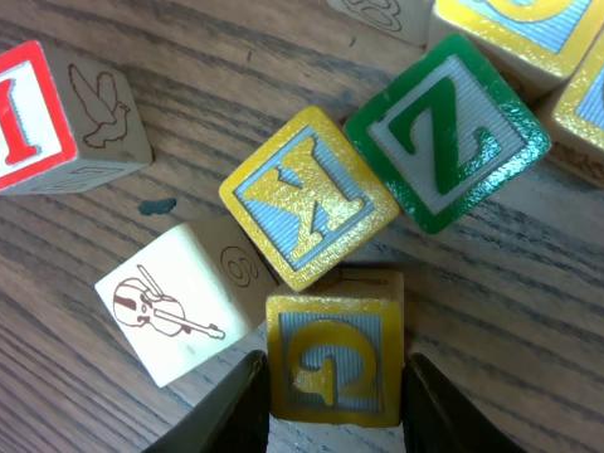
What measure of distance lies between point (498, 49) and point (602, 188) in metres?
0.05

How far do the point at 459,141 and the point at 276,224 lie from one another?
0.136 feet

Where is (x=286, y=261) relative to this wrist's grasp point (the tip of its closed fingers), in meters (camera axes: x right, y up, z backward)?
(-0.011, 0.027, 0.005)

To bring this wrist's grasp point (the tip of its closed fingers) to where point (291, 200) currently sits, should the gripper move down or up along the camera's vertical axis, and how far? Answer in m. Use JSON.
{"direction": "up", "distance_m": 0.040}

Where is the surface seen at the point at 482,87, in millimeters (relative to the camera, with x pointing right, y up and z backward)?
(35, 27, -75)

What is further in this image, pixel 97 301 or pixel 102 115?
pixel 97 301

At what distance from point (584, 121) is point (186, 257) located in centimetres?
8.7

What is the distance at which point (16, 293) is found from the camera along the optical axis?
14.8 centimetres

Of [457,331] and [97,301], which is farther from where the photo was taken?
[97,301]

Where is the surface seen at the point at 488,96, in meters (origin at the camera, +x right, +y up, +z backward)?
(0.036, 0.025, -0.075)

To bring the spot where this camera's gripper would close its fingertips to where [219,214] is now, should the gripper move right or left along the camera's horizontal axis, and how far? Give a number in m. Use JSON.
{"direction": "left", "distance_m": 0.032}

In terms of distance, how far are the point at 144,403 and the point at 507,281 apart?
121mm

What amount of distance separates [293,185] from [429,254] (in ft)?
0.15

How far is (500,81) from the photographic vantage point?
74 millimetres

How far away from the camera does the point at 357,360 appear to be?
0.285ft

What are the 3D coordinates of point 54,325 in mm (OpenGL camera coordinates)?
(-84, -34, -145)

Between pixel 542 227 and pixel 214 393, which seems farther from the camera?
pixel 542 227

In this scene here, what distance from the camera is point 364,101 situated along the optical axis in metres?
0.11

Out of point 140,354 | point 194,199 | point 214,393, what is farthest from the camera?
point 194,199

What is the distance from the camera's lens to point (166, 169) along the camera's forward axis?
129 millimetres

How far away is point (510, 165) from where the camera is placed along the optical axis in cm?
7.5

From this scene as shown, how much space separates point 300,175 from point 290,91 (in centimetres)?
4.0

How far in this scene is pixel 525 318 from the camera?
0.11m

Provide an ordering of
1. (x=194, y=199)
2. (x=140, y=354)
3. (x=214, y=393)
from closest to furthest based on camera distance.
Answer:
(x=214, y=393) → (x=140, y=354) → (x=194, y=199)

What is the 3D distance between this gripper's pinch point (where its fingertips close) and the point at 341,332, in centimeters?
1.4

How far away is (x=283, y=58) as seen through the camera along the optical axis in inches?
4.56

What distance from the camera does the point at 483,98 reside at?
7.5 centimetres
